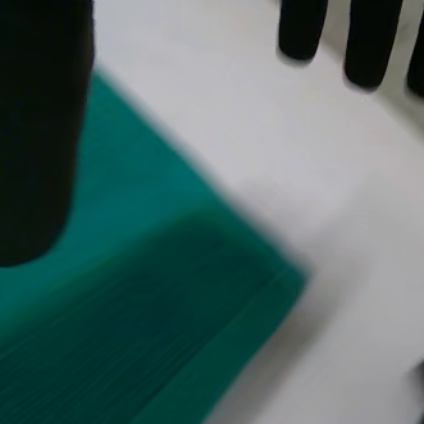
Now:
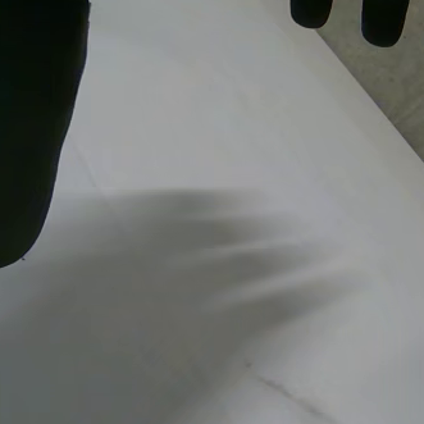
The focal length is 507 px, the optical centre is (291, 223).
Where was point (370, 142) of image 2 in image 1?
out of view
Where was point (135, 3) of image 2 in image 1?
out of view
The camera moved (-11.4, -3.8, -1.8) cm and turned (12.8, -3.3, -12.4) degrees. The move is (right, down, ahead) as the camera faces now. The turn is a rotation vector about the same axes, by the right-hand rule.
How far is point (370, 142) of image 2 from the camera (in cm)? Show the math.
Match in image 1: out of view, so can't triangulate
Estimated depth: about 54.6 cm
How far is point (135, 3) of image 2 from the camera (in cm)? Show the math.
Match in image 1: out of view, so can't triangulate
Estimated depth: about 35.3 cm
